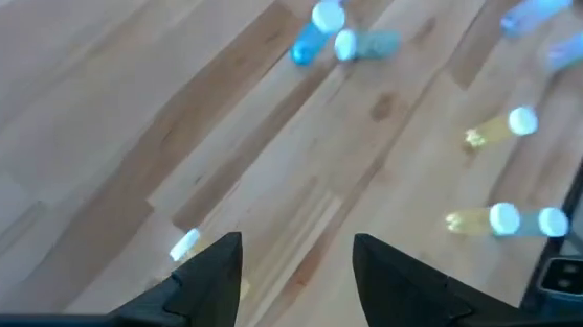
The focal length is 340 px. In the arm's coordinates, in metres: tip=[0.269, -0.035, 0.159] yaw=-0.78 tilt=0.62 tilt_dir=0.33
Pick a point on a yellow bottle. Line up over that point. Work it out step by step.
Yellow bottle: at (184, 246)
Where the gripper would land: (218, 254)
Error right in the picture ≈ -0.028 m
Error up in the picture ≈ 0.007 m
Picture right, in the arm's axes = (cos(yaw), sin(yaw)) = (cos(-0.78), sin(-0.78)) = (0.711, -0.703)
Picture up, in the arm's axes = (-sin(yaw), cos(yaw)) = (0.703, 0.711)
Move = error right × picture right + error up × picture up = -0.028 × (0.711, -0.703) + 0.007 × (0.703, 0.711) = (-0.015, 0.025) m
Goal = tip + move = (0.269, -0.035) + (-0.015, 0.025) = (0.254, -0.010) m
Distance to move = √((-0.015)² + 0.025²) = 0.029 m
Lined up before moving (within 0.02 m)? 0.029 ≥ 0.02, so no
